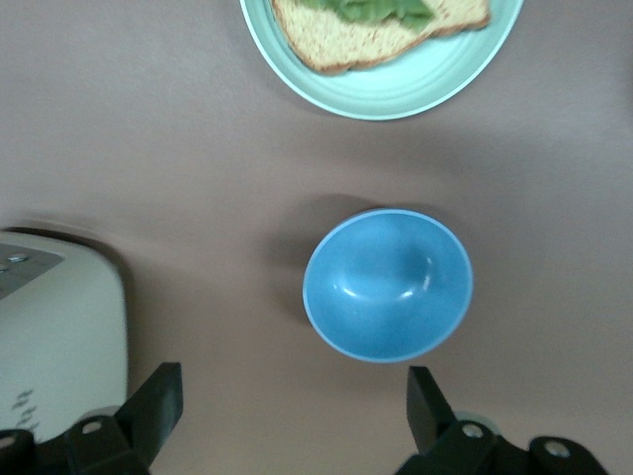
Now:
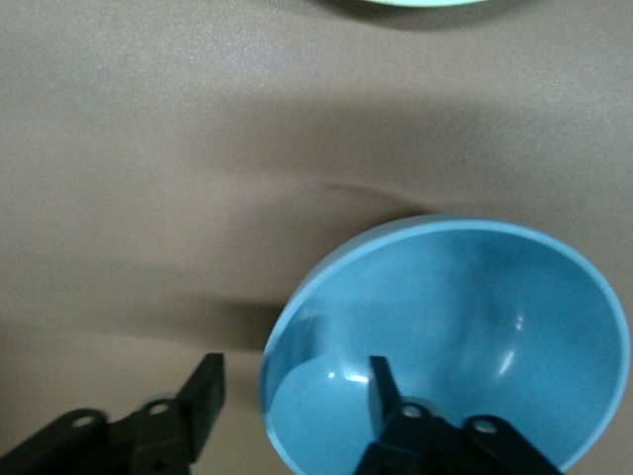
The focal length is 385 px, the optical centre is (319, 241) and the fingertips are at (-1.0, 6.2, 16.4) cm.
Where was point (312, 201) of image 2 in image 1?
[328, 199]
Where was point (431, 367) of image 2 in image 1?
[389, 283]
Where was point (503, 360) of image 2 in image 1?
[424, 281]
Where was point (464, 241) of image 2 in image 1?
[400, 220]
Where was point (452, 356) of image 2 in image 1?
[399, 278]
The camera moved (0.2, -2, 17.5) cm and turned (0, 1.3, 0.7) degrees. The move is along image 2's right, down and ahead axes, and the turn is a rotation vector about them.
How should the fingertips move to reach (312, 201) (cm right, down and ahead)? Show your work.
Same point in image 1: (328, 199)
Lens distortion: small
With the camera's turn undone = (328, 199) rotated by (0, -1.3, -0.7) degrees = (319, 199)
Parallax in x = 319 − 312 = 7 px, too small to triangulate
Depth ≈ 16.9 cm
Right of the camera = (x − centre x) × depth ÷ focal length = (312 − 319) × 16.9 ÷ 385 = -0.3 cm
Down from the camera = (y − centre y) × depth ÷ focal length = (201 − 241) × 16.9 ÷ 385 = -1.8 cm
From the fingertips = (right, down, depth) − fingertips = (-0.3, -1.8, 16.9) − (-1.0, 6.2, 16.4) = (0.7, -8.0, 0.5) cm
Between the fingers? no
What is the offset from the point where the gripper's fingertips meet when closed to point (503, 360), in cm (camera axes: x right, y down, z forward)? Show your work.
Same point in image 1: (424, 281)
Lens distortion: small
With the camera's turn undone = (424, 281) rotated by (0, -1.3, -0.7) degrees = (415, 280)
Parallax in x = 415 − 503 = -88 px
Pixels from centre = 415 − 319 = 96 px
Depth = (focal length × move right − pixels from centre × move ahead) ÷ parallax = (385 × 0.2 − 96 × 17.5) ÷ (-88) = (77 − 1680) ÷ (-88) = -1603 ÷ (-88) = 18.2 cm
Right of the camera = (x − centre x) × depth ÷ focal length = (503 − 319) × 18.2 ÷ 385 = 8.7 cm
Down from the camera = (y − centre y) × depth ÷ focal length = (360 − 241) × 18.2 ÷ 385 = 5.6 cm
From the fingertips = (right, down, depth) − fingertips = (8.7, 5.6, 18.2) − (-1.0, 6.2, 16.4) = (9.7, -0.6, 1.8) cm
Between the fingers? no
